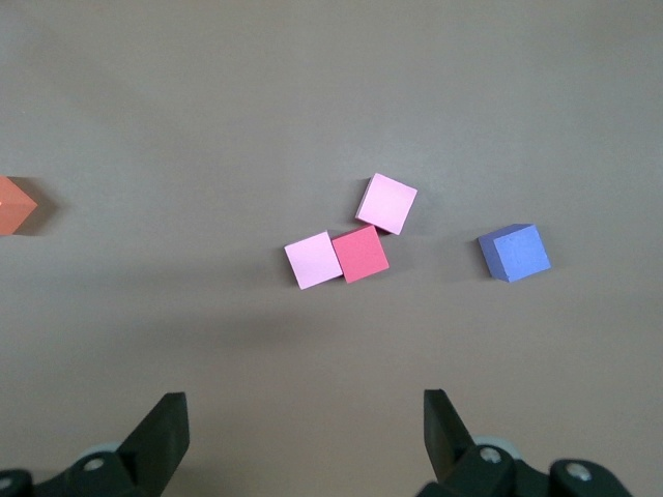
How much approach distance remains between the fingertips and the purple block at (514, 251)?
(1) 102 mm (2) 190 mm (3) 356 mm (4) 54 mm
3
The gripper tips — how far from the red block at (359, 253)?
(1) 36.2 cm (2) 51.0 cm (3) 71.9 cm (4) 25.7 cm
1
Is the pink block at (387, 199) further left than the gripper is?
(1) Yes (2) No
2
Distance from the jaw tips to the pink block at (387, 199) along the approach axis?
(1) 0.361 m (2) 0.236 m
1
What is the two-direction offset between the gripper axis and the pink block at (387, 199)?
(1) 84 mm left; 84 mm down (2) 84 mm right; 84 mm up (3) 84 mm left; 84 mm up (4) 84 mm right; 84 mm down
2
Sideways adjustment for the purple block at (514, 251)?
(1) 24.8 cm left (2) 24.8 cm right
2
